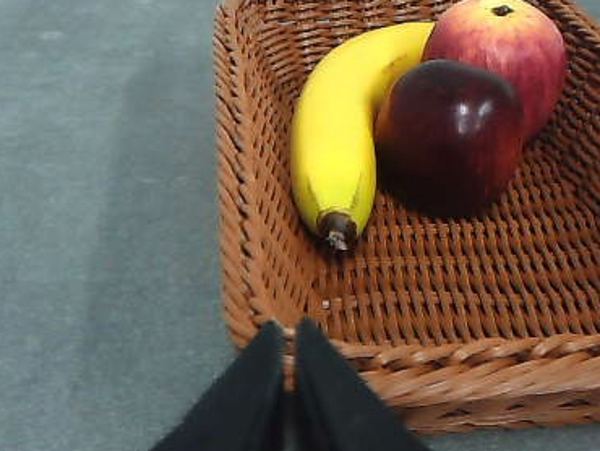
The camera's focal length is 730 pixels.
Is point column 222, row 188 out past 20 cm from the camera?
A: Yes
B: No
A

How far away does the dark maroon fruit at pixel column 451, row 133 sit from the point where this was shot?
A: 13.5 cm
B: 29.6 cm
B

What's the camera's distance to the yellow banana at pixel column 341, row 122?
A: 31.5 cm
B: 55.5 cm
A

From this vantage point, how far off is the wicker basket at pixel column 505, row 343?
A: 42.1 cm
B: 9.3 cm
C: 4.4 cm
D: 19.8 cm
D

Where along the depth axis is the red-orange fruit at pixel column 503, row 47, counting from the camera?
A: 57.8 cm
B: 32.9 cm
B

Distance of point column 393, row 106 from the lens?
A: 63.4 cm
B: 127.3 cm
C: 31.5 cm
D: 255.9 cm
C

